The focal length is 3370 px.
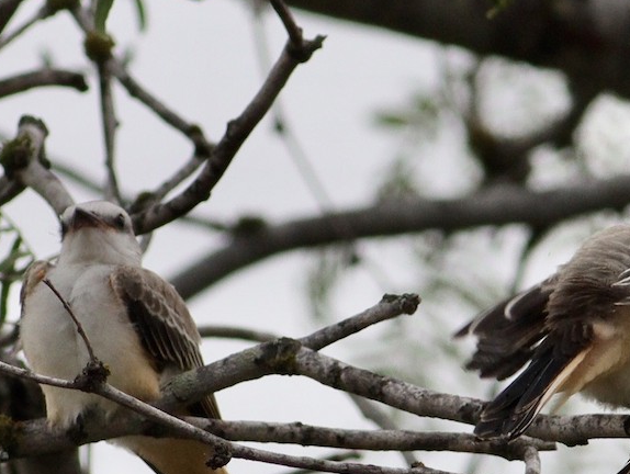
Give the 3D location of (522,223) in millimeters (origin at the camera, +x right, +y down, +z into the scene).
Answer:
(1003, -66, 16224)

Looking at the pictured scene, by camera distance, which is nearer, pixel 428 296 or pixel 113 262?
pixel 113 262

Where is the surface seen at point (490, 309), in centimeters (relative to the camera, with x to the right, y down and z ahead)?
(56, 23, 1068)

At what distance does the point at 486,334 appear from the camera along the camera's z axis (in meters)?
10.4

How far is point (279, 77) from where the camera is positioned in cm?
726

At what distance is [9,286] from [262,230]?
18.9ft

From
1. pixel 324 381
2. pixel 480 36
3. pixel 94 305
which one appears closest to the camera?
pixel 324 381

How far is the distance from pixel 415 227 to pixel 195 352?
7.09 meters

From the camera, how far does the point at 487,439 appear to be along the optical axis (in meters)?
7.03

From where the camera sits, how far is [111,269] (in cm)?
910

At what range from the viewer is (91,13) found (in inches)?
422

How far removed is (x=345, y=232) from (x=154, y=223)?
17.4 feet

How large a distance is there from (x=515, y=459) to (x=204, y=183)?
1158 millimetres

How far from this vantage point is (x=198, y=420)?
6710 millimetres

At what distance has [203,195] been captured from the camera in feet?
26.4

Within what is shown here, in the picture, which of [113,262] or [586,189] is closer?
[113,262]

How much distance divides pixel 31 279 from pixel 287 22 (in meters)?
2.58

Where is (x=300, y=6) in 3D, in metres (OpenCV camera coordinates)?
(-0.06, -1.00, 14.62)

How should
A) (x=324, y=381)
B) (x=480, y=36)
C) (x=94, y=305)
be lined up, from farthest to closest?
(x=480, y=36), (x=94, y=305), (x=324, y=381)

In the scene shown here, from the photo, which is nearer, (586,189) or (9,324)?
(9,324)

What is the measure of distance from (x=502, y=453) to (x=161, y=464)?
2764 millimetres

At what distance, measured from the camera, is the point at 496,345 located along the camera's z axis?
10186mm

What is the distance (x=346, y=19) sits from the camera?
1476cm
